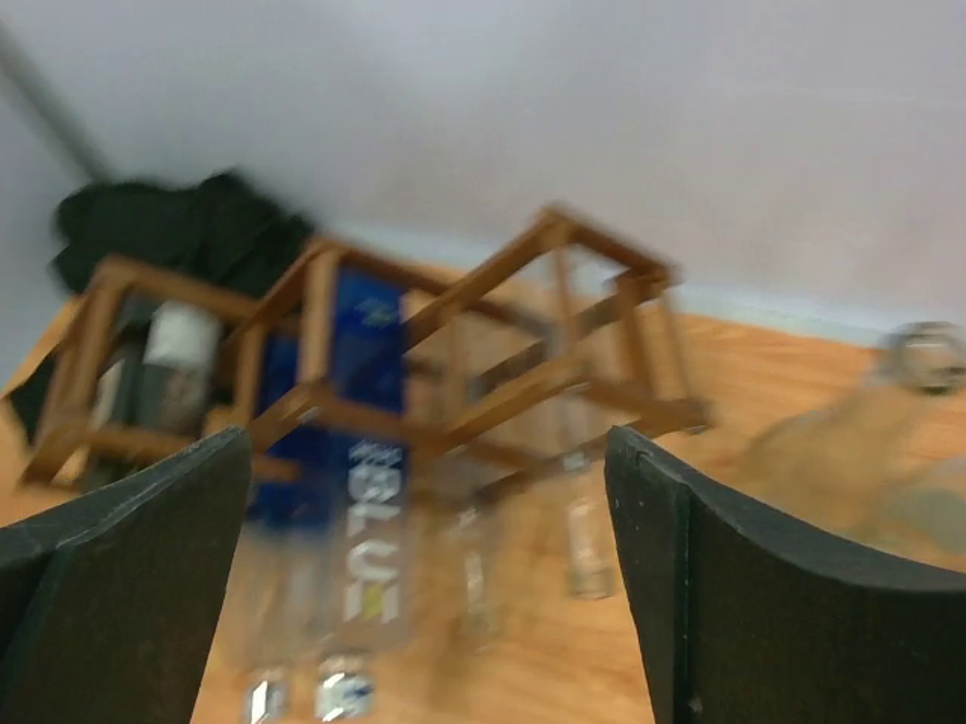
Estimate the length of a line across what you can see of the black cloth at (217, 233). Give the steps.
Real span ≈ 28.2 cm
Opposite edges: (58, 231), (310, 235)
Apparent span = √((310 − 58)² + (235 − 231)²) = 252 px
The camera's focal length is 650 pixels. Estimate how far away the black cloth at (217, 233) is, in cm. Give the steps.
Depth = focal length × real span / apparent span = 650 × 28.2 / 252 = 72.7 cm
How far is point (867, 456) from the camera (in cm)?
32.3
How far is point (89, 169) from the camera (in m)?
0.793
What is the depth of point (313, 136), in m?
0.641
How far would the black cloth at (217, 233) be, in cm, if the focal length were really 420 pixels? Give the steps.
Depth = focal length × real span / apparent span = 420 × 28.2 / 252 = 47.0 cm
